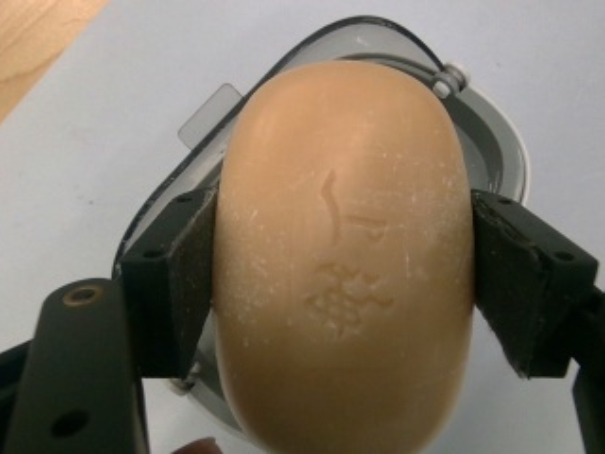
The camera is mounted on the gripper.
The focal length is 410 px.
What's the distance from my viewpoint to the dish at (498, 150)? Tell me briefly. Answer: Somewhere near 118 millimeters.
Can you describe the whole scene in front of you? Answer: My black gripper jaws are holding an orange-tan bar of soap with characters pressed into its face. Below it is a grey container with a clear lid, resting on a white surface. A bit of wood-coloured surface shows in the top left corner.
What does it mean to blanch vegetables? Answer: Boil them briefly, then cool in ice water
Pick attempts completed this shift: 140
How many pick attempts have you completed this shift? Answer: 140 pick attempts
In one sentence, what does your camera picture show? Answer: It shows a rounded, orange-tan bar of soap held between two black gripper jaws above a grey container with a clear lid.
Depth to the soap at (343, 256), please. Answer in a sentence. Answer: Its depth is about 78 millimeters.
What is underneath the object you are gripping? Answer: A grey container with a clear lid
